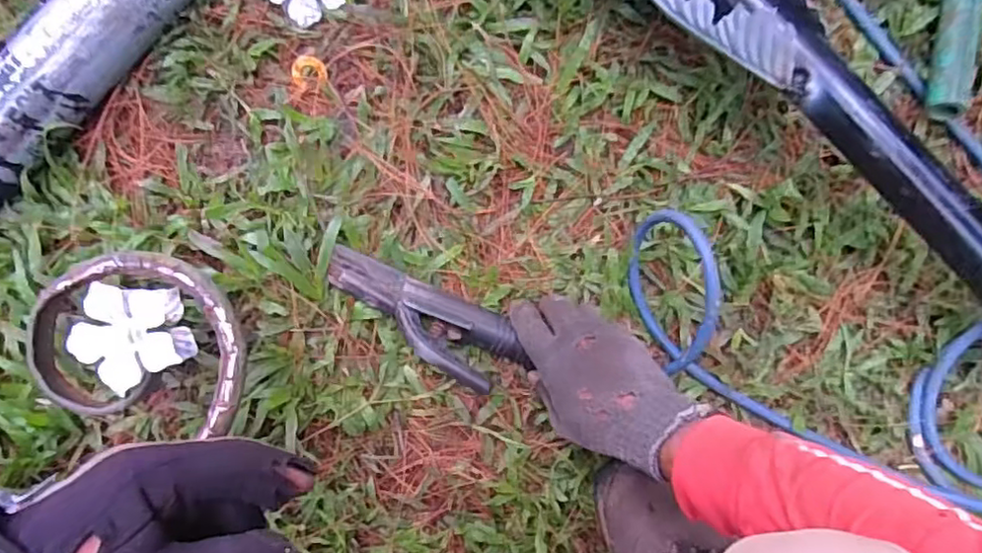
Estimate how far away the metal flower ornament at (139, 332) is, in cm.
48.3
